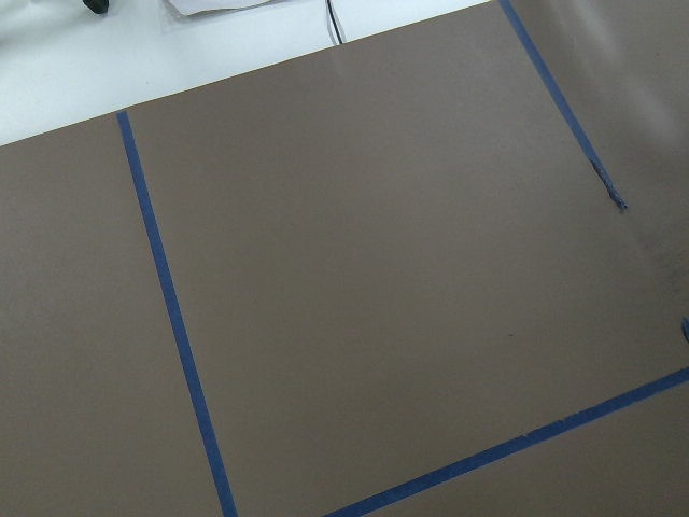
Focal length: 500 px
Say whether point x=125, y=457 is located less than 200 mm from the camera that shot this. Yes or no? Answer: No.
Range to point x=269, y=476? Answer: 387 mm.
whether point x=429, y=276 is farther from the viewer than point x=262, y=49
Yes or no? Answer: No.
